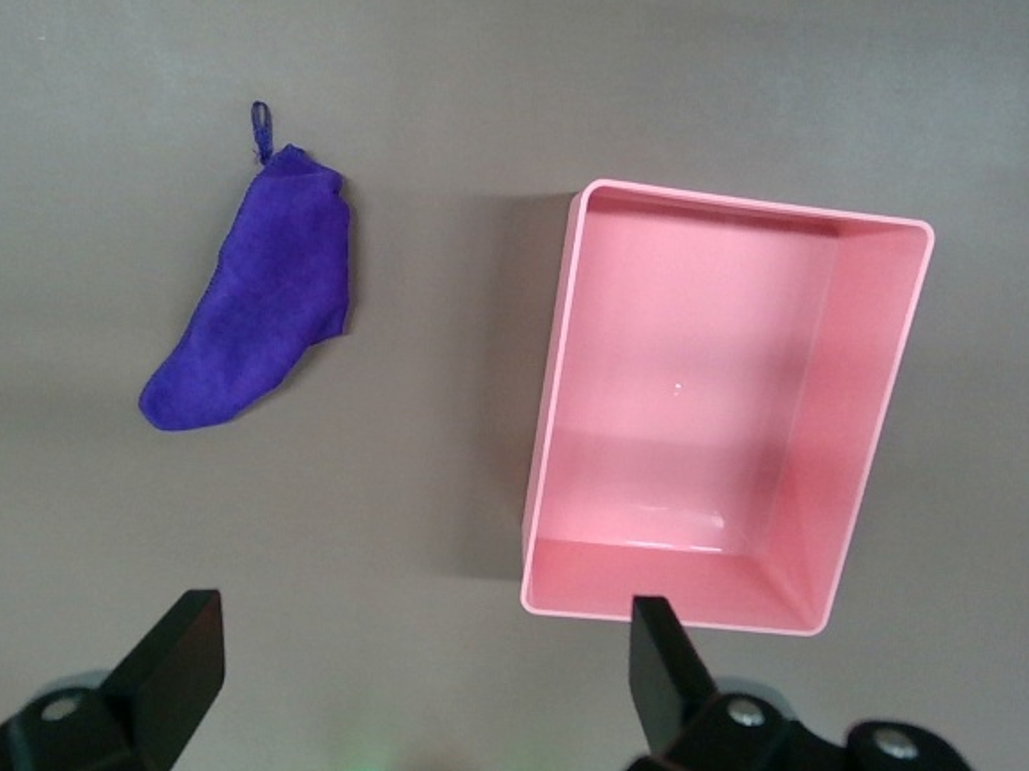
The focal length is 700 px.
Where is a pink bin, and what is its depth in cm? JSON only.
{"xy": [728, 336], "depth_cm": 57.5}
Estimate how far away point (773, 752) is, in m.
0.095
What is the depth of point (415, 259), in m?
0.553
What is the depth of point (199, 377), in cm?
55.7
